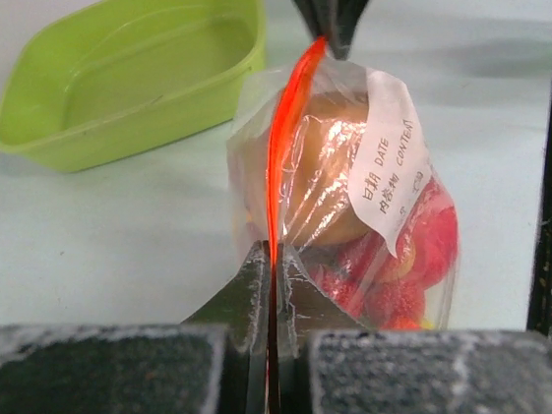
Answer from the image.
In the real scene, point (190, 199) and point (260, 67) are separated by 16.5 cm, point to point.
Measured in 3D, the distance from point (455, 35) to point (137, 352) is 54.3 cm.
distance from point (356, 361) to point (540, 89) is roughly 47.4 cm
The camera sees point (540, 89) at a depth of 41.0 cm.
The camera depth at point (455, 35) is 48.3 cm.
Of point (496, 201) and point (260, 67), the more remote from the camera is point (260, 67).
Point (137, 352) lies at roughly 3.3 cm from the camera.
